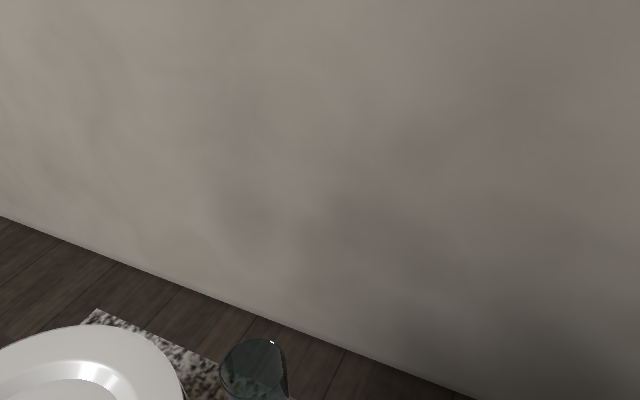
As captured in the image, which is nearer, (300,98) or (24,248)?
(300,98)

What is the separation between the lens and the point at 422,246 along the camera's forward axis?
3.692 ft

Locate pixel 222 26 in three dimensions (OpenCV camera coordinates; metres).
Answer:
(-0.228, -0.406, 1.005)

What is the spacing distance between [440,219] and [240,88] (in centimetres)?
59.8

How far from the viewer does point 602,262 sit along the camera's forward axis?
923 millimetres

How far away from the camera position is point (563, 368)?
45.43 inches

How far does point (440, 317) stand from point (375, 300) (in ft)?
0.66

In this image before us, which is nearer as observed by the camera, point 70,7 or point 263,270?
point 70,7

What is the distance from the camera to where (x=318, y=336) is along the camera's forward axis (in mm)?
1619

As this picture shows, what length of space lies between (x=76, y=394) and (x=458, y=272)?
935 millimetres

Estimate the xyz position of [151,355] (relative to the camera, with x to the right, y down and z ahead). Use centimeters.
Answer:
(-15.9, 14.7, 40.6)

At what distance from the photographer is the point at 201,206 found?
146.6 centimetres

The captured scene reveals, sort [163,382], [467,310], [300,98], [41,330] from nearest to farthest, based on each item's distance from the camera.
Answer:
1. [163,382]
2. [300,98]
3. [467,310]
4. [41,330]

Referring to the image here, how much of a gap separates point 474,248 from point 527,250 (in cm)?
11.8

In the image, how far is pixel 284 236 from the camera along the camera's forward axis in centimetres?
135.9

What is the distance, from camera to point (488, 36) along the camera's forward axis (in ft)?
2.52

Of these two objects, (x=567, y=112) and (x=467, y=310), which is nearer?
(x=567, y=112)

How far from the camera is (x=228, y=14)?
979 millimetres

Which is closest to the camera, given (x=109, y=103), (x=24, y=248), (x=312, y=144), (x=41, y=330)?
(x=312, y=144)

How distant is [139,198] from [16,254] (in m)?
0.99

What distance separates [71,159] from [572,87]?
1.69 m

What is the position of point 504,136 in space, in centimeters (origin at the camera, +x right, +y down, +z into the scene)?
(36.9, -12.7, 85.9)

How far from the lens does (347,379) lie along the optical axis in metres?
1.49
